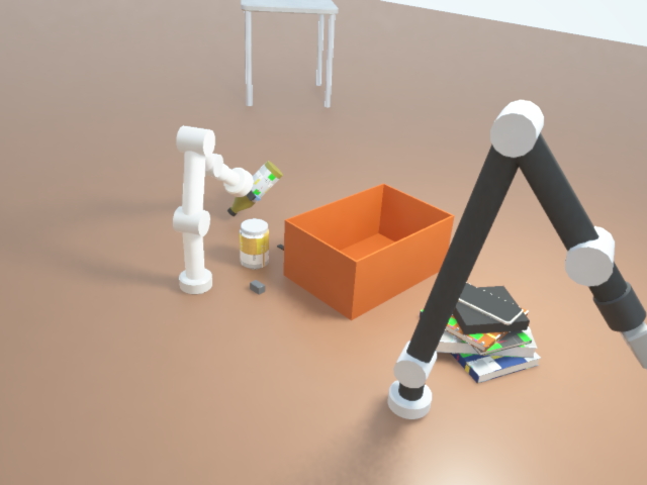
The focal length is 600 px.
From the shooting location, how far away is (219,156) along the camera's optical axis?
5.375 ft

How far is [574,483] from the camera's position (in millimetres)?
1071

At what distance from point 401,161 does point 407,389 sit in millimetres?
1357

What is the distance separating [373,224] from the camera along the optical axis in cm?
180.6

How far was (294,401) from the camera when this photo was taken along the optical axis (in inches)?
47.98

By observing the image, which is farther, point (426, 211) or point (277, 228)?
point (277, 228)

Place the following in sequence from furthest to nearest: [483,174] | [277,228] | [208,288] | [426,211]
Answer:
[277,228], [426,211], [208,288], [483,174]

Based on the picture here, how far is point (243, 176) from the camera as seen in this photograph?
5.726 ft

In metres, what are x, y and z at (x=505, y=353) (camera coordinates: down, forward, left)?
(0.250, 1.331, -0.412)

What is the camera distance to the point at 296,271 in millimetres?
1568

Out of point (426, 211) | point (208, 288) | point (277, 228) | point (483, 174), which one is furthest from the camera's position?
point (277, 228)

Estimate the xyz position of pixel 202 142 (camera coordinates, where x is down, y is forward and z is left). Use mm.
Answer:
(-227, 1370, 275)

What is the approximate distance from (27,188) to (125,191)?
31.4 cm

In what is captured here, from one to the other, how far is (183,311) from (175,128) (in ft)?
4.284

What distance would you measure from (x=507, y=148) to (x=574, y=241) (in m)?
0.173

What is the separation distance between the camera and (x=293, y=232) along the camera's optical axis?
152.3cm

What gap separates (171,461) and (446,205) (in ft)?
4.255

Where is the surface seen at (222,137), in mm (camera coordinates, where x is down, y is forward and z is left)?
(-435, 2492, 418)

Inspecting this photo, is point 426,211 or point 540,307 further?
point 426,211

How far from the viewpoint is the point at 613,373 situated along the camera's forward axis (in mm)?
1333

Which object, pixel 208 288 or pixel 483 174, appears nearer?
pixel 483 174

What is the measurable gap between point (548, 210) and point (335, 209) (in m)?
0.827

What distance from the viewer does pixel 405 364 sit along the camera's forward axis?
113.2 cm
